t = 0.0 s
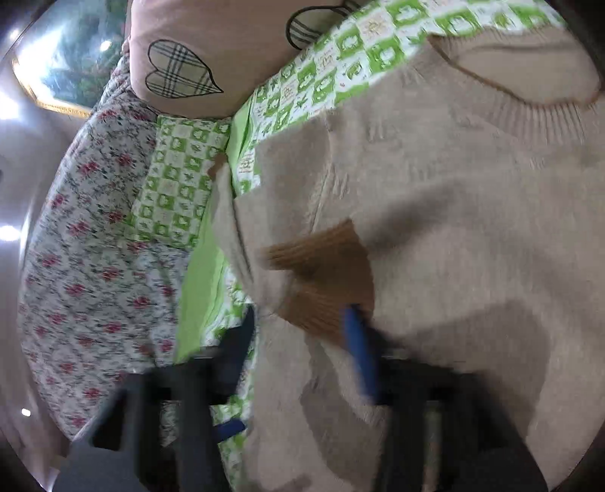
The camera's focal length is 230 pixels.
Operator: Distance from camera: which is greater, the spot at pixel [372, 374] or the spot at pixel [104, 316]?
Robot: The spot at pixel [104, 316] is further.
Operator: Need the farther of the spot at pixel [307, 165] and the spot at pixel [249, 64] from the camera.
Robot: The spot at pixel [249, 64] is more distant.
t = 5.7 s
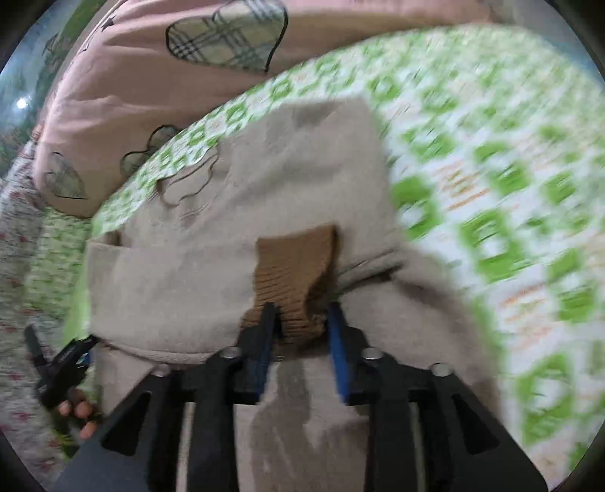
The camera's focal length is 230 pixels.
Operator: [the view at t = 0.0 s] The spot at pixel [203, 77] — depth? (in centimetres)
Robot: About 34.4cm from the camera.
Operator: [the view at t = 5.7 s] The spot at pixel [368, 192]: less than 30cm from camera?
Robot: Yes.
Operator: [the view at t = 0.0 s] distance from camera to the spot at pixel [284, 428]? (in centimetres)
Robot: Close to 16.7cm.
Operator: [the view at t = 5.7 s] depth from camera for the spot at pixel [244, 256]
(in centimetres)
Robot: Close to 18.9cm.
